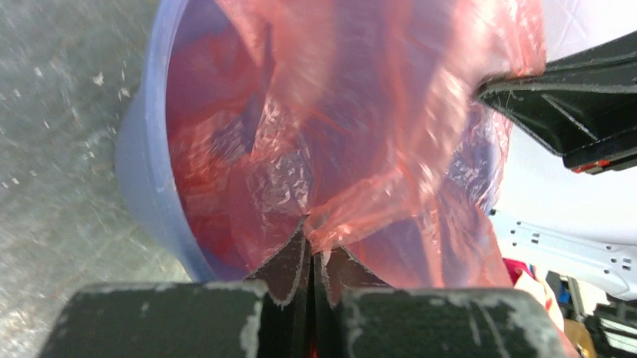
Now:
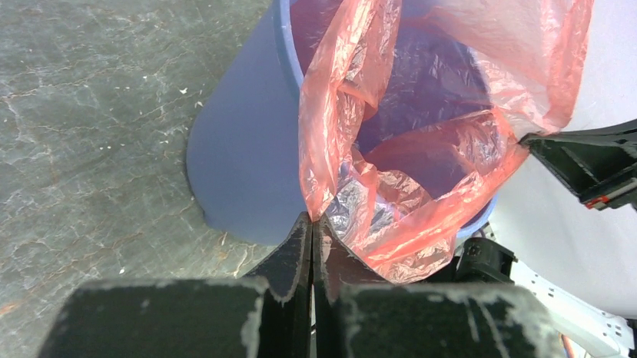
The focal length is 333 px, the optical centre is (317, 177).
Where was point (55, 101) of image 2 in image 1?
out of view
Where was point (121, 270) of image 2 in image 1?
hidden
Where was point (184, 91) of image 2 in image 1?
[99, 81]
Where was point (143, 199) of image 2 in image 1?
[79, 232]
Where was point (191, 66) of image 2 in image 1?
[102, 40]
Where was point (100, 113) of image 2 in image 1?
out of view
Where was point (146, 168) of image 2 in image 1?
[73, 195]
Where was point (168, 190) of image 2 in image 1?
[107, 213]
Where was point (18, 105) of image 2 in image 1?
out of view
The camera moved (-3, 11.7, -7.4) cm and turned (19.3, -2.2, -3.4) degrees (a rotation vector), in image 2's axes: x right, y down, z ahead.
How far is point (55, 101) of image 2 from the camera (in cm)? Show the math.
Same point in image 1: out of view, so can't triangulate
Depth ≈ 33.6 cm
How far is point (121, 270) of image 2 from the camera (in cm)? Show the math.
Same point in image 1: hidden, so can't triangulate
Depth ≈ 33.2 cm
